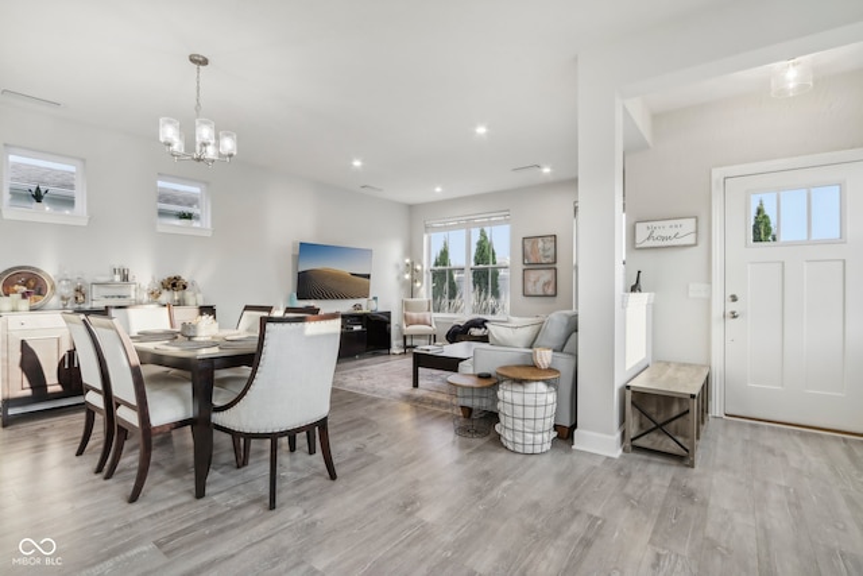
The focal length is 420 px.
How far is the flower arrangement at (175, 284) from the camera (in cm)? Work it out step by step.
Edge pixels: (160, 285), (187, 281)
Physical size ≈ 30.2 cm
Size in pixels = √((187 - 160)² + (285 - 281)²) = 27 px
Distance from the camera = focal length × physical size / size in pixels = 420 × 30.2 / 27 = 469.8 cm
